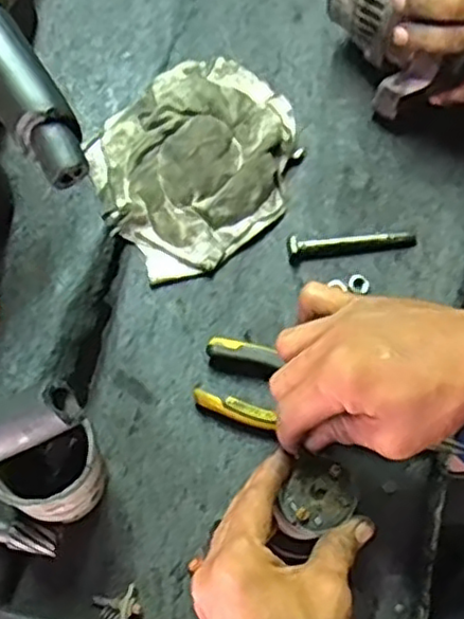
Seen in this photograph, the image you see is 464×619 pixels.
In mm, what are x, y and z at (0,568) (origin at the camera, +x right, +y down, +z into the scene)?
(-162, 184, 466)

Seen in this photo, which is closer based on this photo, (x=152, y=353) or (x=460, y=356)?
(x=460, y=356)

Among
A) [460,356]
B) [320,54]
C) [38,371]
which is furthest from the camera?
[320,54]

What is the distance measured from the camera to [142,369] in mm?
529

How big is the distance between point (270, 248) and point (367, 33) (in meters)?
0.180

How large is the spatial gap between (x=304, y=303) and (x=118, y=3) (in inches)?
14.12

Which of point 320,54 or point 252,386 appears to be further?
point 320,54

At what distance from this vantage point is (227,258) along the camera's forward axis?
568mm

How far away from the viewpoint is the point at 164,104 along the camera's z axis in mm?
587

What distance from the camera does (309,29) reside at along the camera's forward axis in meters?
0.642

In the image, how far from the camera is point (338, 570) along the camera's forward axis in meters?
0.389

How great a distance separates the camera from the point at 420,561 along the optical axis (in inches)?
19.75

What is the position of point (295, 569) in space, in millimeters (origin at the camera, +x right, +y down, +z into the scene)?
(36, 148, 377)

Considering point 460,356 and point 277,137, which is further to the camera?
point 277,137

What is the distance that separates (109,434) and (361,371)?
226mm

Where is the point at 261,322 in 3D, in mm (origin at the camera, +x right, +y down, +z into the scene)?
(23, 14, 554)

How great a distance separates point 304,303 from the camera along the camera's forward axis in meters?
0.432

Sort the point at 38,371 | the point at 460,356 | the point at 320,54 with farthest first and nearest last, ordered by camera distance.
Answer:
the point at 320,54 > the point at 38,371 > the point at 460,356

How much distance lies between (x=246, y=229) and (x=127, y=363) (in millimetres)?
144

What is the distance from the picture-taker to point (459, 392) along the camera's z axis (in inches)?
14.13

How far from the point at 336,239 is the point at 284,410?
0.203 meters

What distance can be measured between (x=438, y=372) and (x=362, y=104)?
328 millimetres

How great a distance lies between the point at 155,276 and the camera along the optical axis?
0.552m
